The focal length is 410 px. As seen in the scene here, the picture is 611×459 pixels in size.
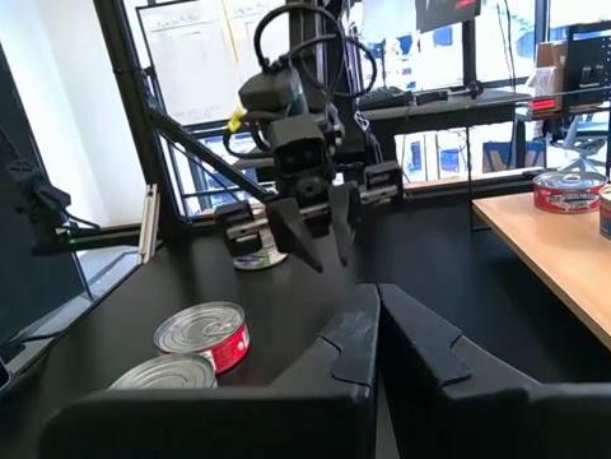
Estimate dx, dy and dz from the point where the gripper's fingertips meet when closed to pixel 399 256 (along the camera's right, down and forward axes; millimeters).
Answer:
(107, 18, 447)

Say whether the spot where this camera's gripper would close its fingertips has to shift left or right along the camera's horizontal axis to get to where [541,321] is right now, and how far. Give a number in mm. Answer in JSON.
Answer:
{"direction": "right", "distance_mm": 202}

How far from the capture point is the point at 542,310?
38.7 centimetres

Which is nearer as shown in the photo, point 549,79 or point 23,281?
point 549,79

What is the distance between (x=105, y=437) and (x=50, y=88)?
10.120 ft

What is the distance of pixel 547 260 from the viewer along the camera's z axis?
390 mm

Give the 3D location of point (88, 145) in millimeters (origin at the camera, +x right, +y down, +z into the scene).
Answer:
(-1403, -543, 2816)

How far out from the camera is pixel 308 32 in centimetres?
51.1

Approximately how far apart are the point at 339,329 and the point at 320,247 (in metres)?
0.559

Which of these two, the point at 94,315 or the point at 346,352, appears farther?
the point at 94,315

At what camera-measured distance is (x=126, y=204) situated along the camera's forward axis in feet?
9.633

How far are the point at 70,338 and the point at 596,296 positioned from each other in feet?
1.811

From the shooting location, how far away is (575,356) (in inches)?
12.71

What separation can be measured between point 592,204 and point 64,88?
3.000 metres

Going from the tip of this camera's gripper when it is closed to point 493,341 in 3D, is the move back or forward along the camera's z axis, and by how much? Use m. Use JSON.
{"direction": "forward", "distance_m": 0.252}

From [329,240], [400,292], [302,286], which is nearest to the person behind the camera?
[400,292]

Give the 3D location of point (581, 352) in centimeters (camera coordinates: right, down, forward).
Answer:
(23.0, 10.2, 32.5)

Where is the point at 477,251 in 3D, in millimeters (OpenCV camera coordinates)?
(227, 29, 529)

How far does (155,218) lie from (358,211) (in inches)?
18.60

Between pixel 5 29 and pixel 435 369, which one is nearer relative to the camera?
pixel 435 369

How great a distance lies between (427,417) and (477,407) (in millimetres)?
20

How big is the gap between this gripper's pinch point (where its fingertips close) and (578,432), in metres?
0.074

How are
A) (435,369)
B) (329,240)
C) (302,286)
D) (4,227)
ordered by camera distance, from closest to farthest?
(435,369)
(302,286)
(329,240)
(4,227)

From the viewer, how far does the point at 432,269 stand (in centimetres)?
50.6

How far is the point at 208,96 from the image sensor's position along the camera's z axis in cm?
241.3

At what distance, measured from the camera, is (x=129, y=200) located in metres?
2.926

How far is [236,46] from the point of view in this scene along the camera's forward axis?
2.346 m
